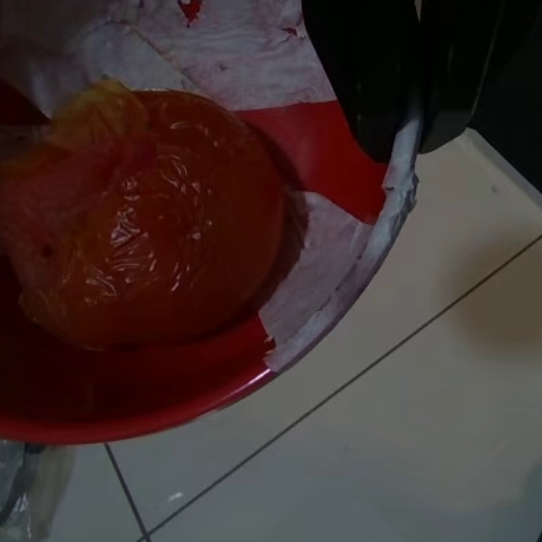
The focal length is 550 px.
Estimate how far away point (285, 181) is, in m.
0.15
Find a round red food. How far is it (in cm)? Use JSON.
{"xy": [148, 246], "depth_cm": 11.0}
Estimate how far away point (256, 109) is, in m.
0.15
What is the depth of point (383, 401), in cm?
61.1
